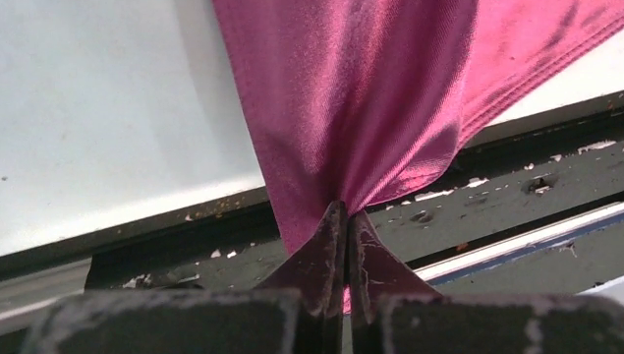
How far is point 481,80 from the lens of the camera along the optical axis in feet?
0.573

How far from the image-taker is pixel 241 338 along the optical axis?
33 mm

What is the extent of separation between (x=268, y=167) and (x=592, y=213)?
0.667ft

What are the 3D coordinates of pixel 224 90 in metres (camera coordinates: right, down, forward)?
(-0.030, -0.030, 0.150)

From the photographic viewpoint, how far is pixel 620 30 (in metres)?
0.178

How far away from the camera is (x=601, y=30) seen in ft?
0.577

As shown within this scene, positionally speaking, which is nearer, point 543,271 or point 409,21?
point 409,21

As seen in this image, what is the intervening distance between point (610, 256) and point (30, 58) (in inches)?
12.63

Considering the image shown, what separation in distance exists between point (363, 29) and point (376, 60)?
0.012 metres

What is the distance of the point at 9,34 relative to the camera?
0.417 feet

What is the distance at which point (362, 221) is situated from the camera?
0.413 ft

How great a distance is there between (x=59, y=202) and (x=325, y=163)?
94mm

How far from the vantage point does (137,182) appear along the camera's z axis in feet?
0.525

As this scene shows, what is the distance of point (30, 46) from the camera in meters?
0.130

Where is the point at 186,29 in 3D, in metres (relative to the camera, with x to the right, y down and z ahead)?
(-0.040, -0.047, 0.137)

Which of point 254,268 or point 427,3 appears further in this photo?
point 254,268

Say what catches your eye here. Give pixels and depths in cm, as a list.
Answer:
- cloth (368, 58): 14.9 cm

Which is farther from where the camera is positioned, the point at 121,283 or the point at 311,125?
the point at 121,283
